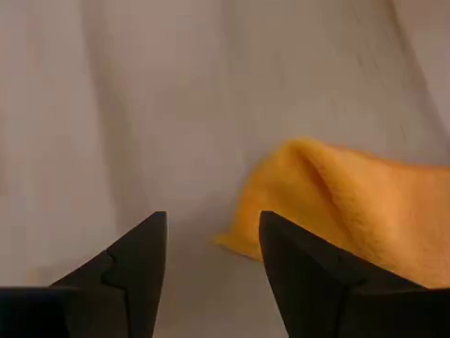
### how far is the soft orange microfiber towel seen at (404, 214) away from the gripper tips
[m]
0.074

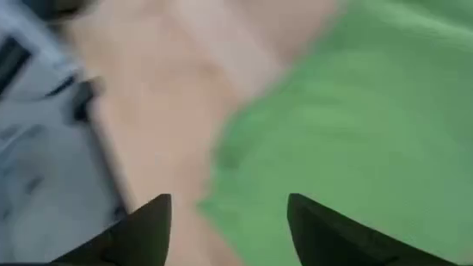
### how far is the green towel seen at (361, 136) away from the gripper tips
[m]
0.127

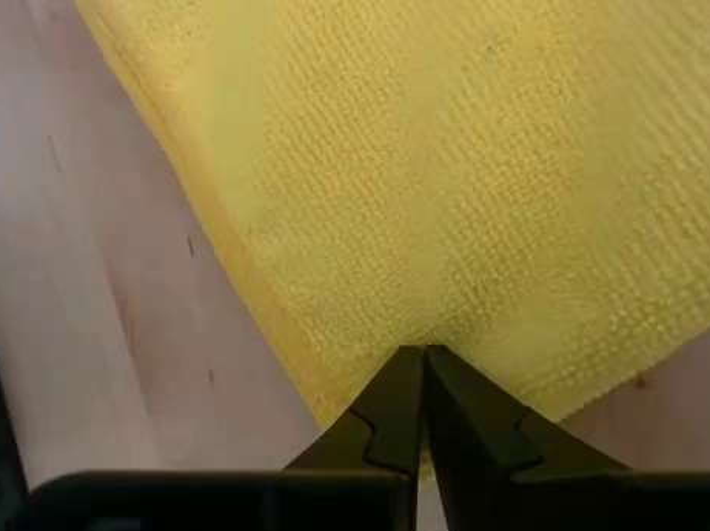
### how far is the yellow towel seen at (515, 179) away from the gripper tips
[m]
0.043

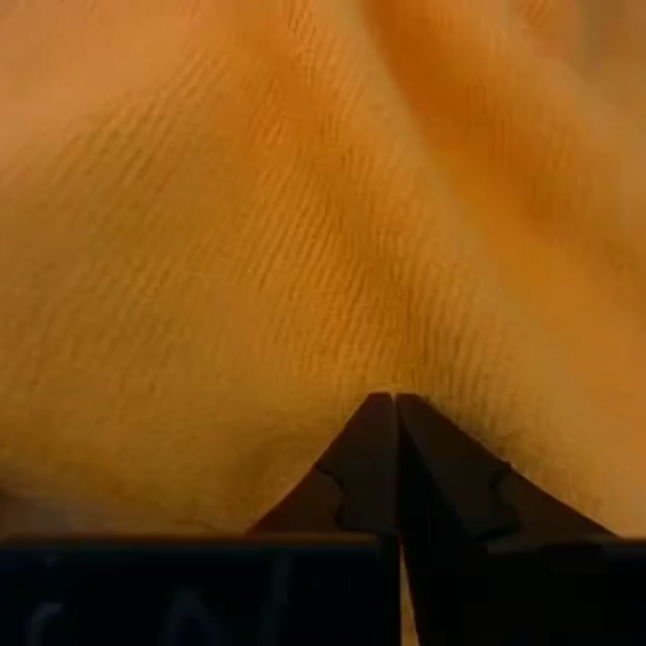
### how far is the yellow towel seen at (167, 221) away from the gripper tips
[m]
0.058

